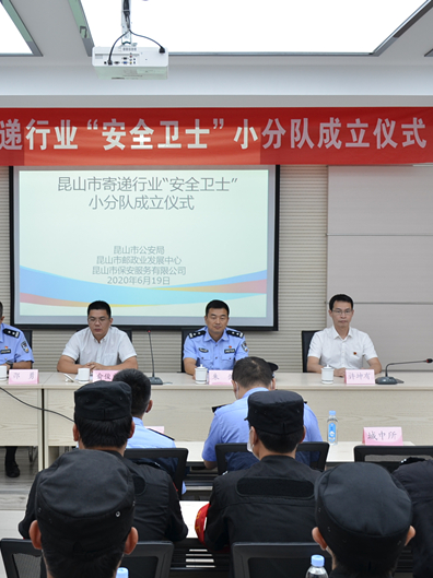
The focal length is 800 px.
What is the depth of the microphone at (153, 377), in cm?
565.6
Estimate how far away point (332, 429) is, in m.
4.520
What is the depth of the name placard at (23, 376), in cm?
587.6
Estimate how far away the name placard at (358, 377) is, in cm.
585.1
